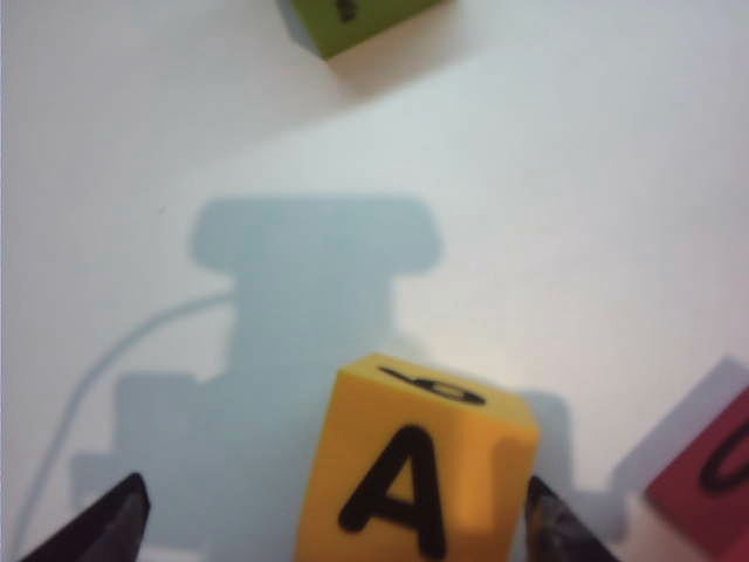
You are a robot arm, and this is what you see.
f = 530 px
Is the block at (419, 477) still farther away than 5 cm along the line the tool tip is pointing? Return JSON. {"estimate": false}
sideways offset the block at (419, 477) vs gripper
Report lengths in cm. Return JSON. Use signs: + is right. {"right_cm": 1.7}
